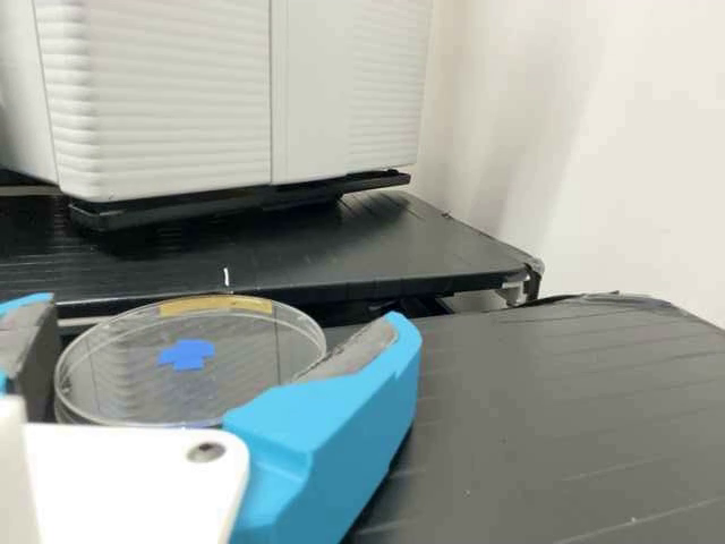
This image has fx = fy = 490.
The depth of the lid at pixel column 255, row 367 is 17.8 centimeters.
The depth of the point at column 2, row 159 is 35.7 centimeters.
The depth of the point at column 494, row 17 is 42.8 centimeters.
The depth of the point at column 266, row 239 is 35.4 centimeters.
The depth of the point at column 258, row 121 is 34.1 centimeters.
